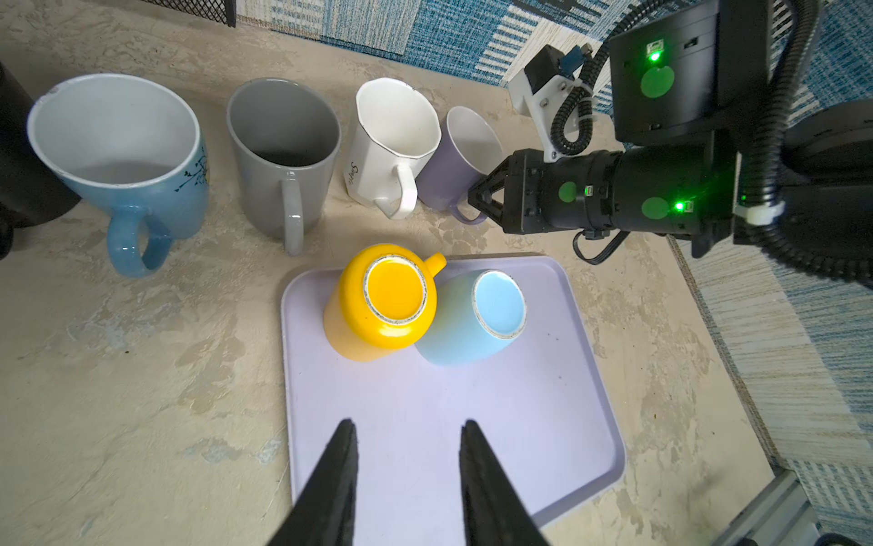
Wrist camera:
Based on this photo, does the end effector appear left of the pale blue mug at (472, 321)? yes
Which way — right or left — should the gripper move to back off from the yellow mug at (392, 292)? right
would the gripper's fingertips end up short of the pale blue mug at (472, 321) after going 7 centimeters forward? yes
